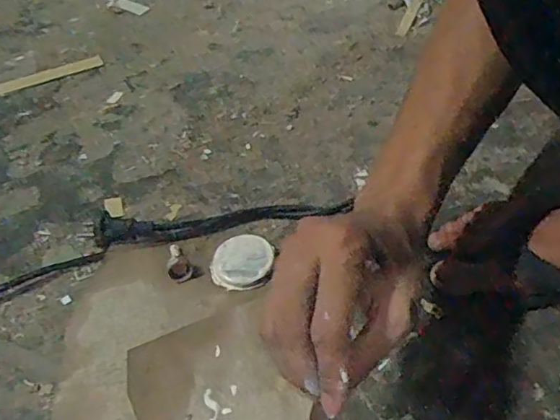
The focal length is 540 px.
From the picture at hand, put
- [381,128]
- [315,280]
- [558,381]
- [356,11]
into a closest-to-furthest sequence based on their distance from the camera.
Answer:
[315,280] → [558,381] → [381,128] → [356,11]

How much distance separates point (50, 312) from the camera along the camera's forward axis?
469mm

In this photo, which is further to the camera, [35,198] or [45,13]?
[45,13]

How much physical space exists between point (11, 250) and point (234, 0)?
0.487 metres

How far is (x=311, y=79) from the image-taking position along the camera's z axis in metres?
0.673

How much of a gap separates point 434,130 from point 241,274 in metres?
0.217

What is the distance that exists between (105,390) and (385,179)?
26.5cm

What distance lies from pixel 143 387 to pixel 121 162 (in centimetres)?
25.8

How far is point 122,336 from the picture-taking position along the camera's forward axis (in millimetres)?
446

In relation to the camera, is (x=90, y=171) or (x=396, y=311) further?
(x=90, y=171)

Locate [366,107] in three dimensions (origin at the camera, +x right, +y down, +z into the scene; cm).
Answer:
(10.2, -12.1, 63.4)

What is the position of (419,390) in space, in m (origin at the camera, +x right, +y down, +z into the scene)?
(0.107, 0.137, 0.409)

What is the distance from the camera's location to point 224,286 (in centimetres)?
47.5

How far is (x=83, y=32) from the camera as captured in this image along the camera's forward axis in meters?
0.749

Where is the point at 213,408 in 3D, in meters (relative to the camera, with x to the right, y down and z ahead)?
(-0.049, 0.147, 0.402)

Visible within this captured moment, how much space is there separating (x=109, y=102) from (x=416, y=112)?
16.34 inches

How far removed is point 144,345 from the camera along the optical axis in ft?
1.441

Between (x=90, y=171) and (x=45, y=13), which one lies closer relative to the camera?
(x=90, y=171)

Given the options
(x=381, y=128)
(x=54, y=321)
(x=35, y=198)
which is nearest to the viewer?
(x=54, y=321)

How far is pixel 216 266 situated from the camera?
0.485m

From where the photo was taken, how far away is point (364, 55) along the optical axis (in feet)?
2.338

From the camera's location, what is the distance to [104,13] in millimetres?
786

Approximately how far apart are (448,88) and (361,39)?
401 millimetres
